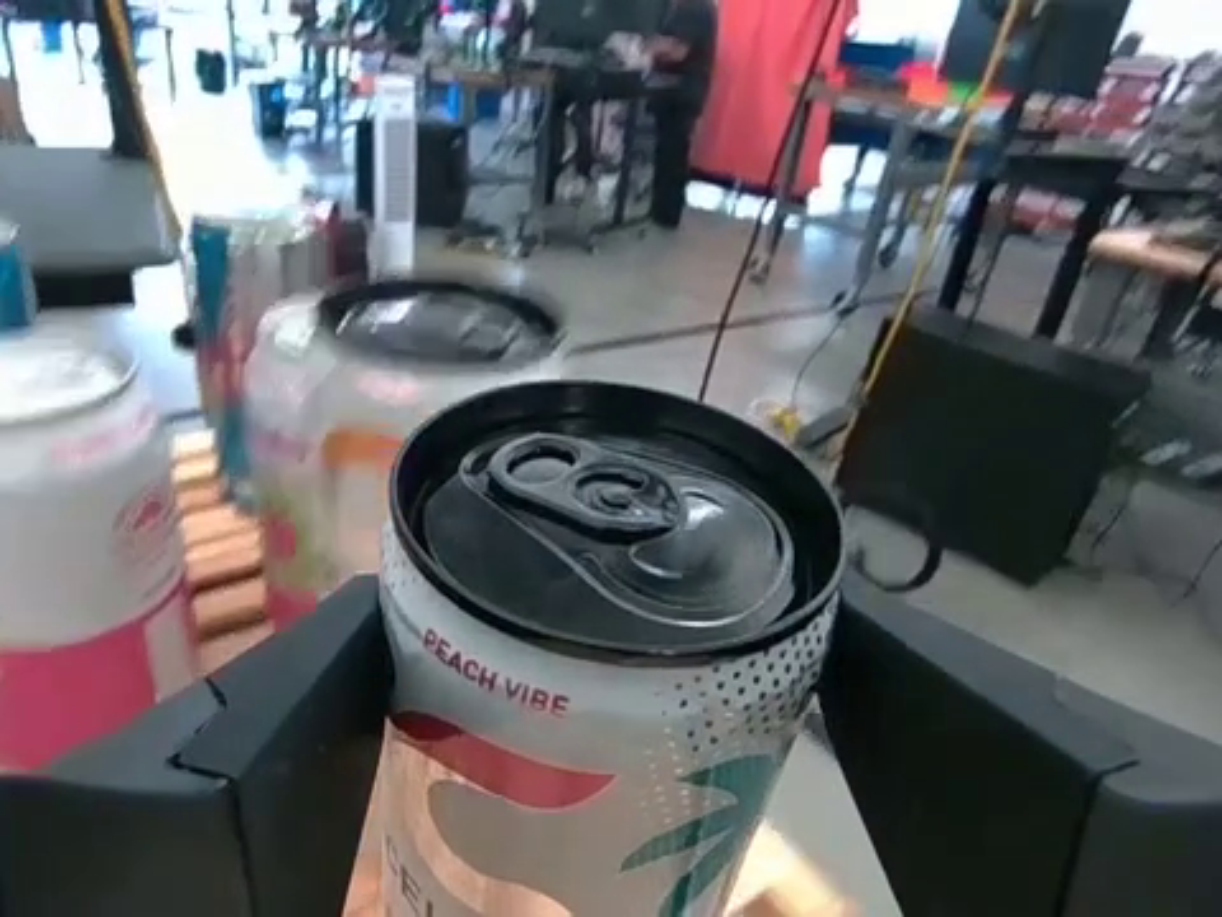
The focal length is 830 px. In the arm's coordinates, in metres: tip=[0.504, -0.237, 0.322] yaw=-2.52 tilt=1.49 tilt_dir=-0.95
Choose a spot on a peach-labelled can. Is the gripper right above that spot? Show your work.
Peach-labelled can: at (604, 612)
Spot straight below the gripper: (611, 602)
Offset right in the picture ≈ -0.004 m
Offset up in the picture ≈ -0.019 m
Picture right, in the arm's axes = (cos(yaw), sin(yaw)) = (cos(-2.52), sin(-2.52)) = (-0.813, -0.582)
Picture up, in the arm's axes = (-sin(yaw), cos(yaw)) = (0.582, -0.813)
Move = offset right × picture right + offset up × picture up = -0.004 × (-0.813, -0.582) + (-0.019) × (0.582, -0.813) = (-0.008, 0.018) m
Goal = tip + move = (0.504, -0.237) + (-0.008, 0.018) = (0.496, -0.219) m
Distance to move = √((-0.008)² + 0.018²) = 0.01970 m
Lined up (within 0.02 m)? 0.01970 < 0.02, so yes
